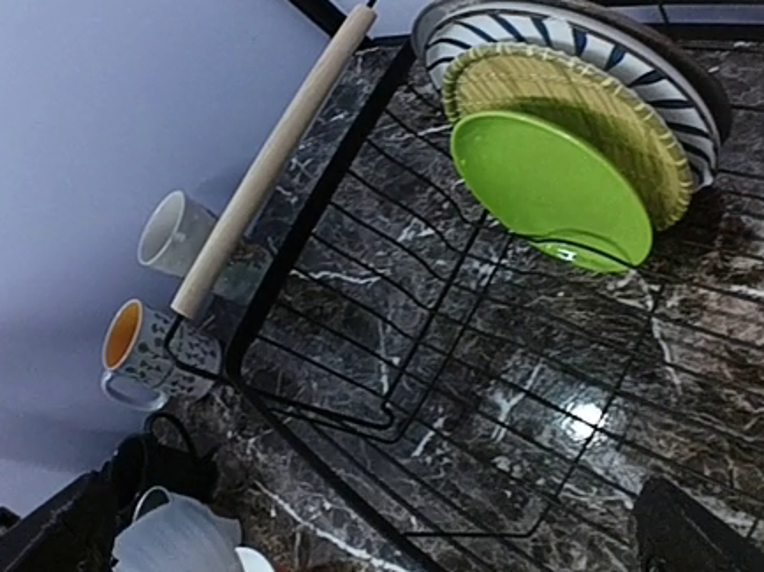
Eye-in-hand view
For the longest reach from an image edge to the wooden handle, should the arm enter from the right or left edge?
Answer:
Right.
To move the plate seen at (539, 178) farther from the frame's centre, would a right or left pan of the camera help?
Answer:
Left.
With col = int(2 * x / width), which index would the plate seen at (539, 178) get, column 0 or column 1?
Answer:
Column 1.
